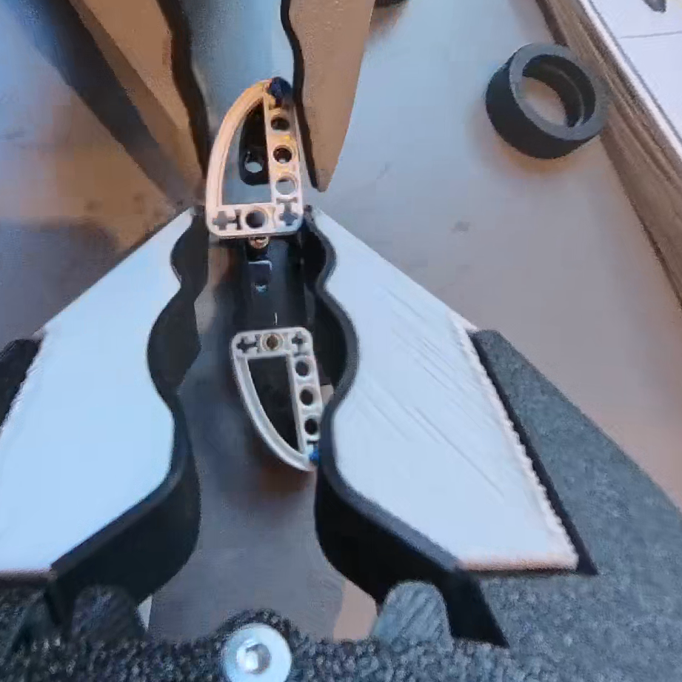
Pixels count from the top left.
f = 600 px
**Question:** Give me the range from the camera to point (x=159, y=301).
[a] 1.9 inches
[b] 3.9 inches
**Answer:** b

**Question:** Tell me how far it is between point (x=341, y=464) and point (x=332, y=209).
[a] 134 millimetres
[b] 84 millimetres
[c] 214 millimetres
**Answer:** a

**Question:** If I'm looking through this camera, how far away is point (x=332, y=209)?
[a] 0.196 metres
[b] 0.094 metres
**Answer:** a

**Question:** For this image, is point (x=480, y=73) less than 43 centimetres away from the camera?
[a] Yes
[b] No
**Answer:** a

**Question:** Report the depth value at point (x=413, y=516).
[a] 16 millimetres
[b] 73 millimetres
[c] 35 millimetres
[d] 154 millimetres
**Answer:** b

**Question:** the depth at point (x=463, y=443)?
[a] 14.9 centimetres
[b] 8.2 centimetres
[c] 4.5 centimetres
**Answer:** b

